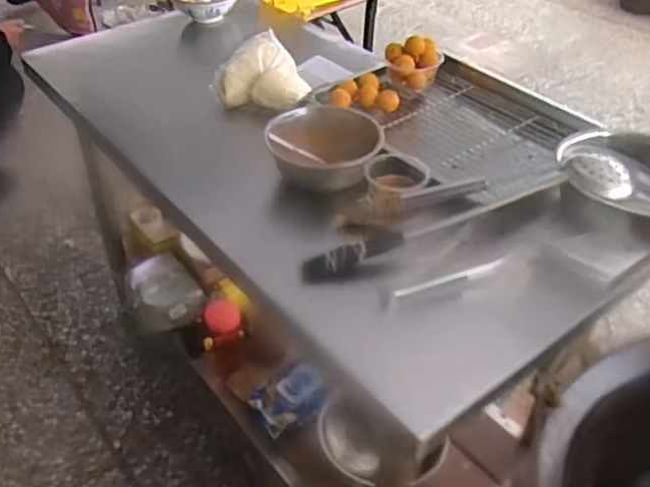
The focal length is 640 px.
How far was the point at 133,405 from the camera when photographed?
158.2cm

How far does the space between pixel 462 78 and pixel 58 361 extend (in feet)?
4.196

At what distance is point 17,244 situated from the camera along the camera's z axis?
2.064m

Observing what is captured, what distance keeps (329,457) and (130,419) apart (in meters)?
0.582

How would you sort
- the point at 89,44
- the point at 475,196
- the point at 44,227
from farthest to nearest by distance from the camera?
the point at 44,227 → the point at 89,44 → the point at 475,196

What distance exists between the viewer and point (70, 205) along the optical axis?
2156mm

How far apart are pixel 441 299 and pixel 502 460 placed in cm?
57.4

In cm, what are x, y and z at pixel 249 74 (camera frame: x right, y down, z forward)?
(-13.6, -30.2, 113.2)

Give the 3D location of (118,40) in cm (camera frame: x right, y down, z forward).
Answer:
(-47.1, -46.4, 142.7)

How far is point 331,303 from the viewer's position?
2.646ft

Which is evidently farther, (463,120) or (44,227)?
(44,227)

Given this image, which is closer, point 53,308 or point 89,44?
point 89,44

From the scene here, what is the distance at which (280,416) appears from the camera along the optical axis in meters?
1.337

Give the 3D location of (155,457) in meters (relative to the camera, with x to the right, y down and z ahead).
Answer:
(-0.404, 0.510, 1.494)

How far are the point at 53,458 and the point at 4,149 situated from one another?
115.4 centimetres

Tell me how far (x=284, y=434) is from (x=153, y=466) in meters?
0.389

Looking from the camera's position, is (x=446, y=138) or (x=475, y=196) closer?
(x=475, y=196)

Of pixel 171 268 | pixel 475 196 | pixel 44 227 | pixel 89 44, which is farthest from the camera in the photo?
pixel 44 227

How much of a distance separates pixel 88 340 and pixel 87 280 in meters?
0.245

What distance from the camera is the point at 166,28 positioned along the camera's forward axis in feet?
4.875

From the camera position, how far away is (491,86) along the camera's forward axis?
1243 mm

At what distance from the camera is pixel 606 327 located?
1900mm

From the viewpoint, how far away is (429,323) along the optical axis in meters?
0.823
